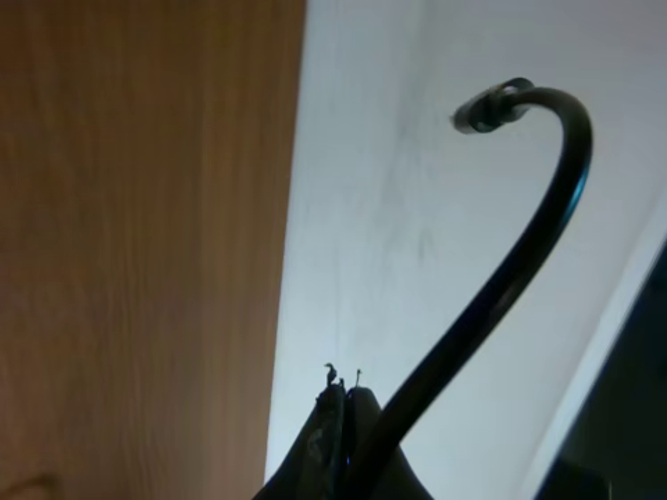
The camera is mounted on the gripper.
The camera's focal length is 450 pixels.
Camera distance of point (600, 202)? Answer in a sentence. The range from the camera to point (600, 202) is 0.384 m.
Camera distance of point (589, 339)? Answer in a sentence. The range from the camera to point (589, 339) is 0.430 m.
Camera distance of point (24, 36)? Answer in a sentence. The range from the camera to point (24, 36) is 0.250 m.
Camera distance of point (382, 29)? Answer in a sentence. The range from the camera to point (382, 29) is 0.427 m.
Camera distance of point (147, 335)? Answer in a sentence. The range from the camera to point (147, 335) is 0.405 m.
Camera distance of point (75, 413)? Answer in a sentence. The range from the camera to point (75, 413) is 0.360 m.
